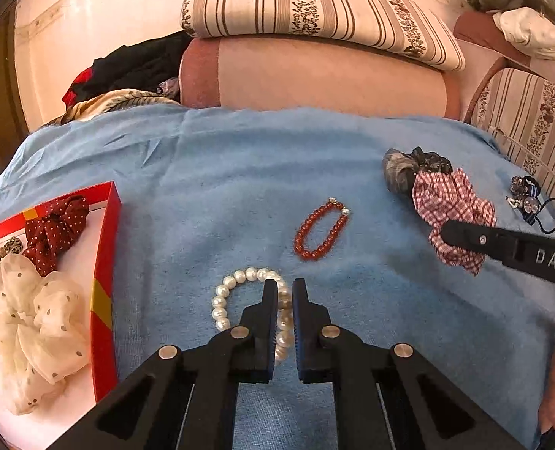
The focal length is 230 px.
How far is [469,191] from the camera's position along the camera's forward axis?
0.13 m

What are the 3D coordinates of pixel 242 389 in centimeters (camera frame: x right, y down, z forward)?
(-2.1, 9.5, 10.9)

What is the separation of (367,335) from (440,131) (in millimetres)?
545

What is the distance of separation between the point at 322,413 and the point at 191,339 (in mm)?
92

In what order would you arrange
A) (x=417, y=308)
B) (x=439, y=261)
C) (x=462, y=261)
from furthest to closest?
(x=439, y=261) > (x=417, y=308) > (x=462, y=261)

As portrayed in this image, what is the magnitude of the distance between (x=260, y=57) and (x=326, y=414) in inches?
22.53

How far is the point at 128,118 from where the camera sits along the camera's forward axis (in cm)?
37.8

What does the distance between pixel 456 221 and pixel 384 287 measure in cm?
7.4

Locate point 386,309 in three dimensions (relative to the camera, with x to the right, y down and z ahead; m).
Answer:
(0.080, 0.062, 0.150)

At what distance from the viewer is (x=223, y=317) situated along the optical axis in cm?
13.9

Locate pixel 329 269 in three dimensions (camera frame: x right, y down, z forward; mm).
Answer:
(40, 34, 176)

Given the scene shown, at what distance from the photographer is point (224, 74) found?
0.42 metres

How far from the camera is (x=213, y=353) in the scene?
0.07 meters

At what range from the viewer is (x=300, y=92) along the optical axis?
45.8 centimetres

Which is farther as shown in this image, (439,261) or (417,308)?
(439,261)

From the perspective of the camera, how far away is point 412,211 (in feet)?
0.74

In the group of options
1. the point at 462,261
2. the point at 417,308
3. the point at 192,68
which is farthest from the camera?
the point at 192,68

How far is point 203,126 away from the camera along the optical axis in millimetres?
346

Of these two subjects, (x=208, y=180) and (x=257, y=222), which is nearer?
(x=257, y=222)

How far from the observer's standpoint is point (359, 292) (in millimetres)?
160

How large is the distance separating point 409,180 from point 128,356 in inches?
10.75

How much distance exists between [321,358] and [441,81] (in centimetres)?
76.5

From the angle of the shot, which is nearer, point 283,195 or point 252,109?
point 283,195
